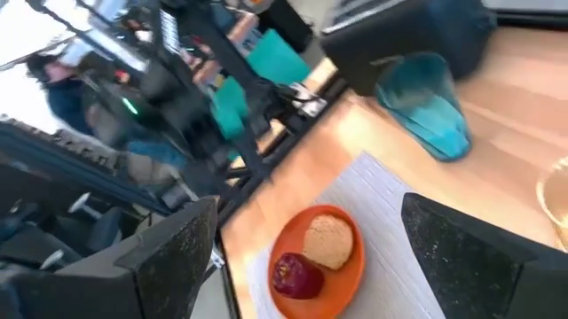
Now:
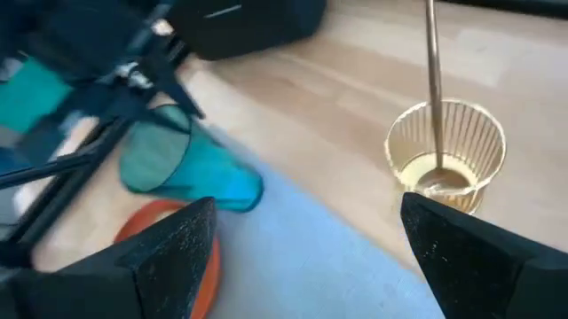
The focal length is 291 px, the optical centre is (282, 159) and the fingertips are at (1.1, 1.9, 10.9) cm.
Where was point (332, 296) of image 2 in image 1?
out of view
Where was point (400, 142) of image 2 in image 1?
[560, 189]
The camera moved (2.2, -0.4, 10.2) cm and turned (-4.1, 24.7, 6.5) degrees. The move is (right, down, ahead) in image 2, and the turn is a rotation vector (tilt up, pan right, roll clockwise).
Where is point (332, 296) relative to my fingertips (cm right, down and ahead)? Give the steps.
Match in image 1: out of view, so can't triangulate
Depth ~ 30.2 cm
Right of the camera = (x - centre x) * depth / focal length = (332 - 282) * 30.2 / 291 = 5.2 cm
Down from the camera = (y - centre y) * depth / focal length = (296 - 159) * 30.2 / 291 = 14.2 cm
Offset = (right, down, depth) - fingertips = (5.2, 14.2, 30.2) - (1.1, 1.9, 10.9) = (4.1, 12.3, 19.3) cm
Between the fingers? no
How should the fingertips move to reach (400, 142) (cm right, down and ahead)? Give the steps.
Match in image 1: (560, 189)
Lens distortion: small, but the shift is too small to rely on once the turn is undone
Depth ~ 25.8 cm
Right of the camera ~ 10.6 cm
Down from the camera ~ -1.6 cm
Offset = (right, down, depth) - fingertips = (10.6, -1.6, 25.8) - (1.1, 1.9, 10.9) = (9.5, -3.5, 14.9) cm
Between the fingers? no
